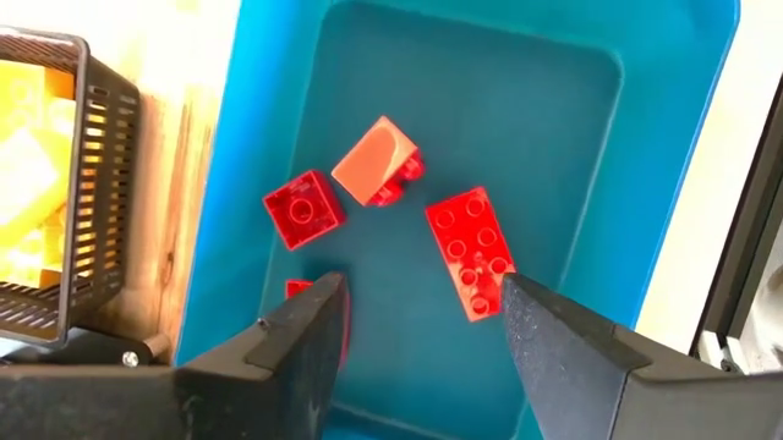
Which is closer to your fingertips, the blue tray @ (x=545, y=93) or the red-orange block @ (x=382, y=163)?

The red-orange block.

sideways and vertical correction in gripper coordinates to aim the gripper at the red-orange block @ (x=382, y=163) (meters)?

Left by 0.015m; up by 0.024m.

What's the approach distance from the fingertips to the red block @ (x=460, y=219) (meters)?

About 0.089m.

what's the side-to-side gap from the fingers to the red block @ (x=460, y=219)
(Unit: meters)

Right by 0.022m.

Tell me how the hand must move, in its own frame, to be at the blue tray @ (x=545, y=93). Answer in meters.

Right by 0.070m; up by 0.049m; forward by 0.127m.

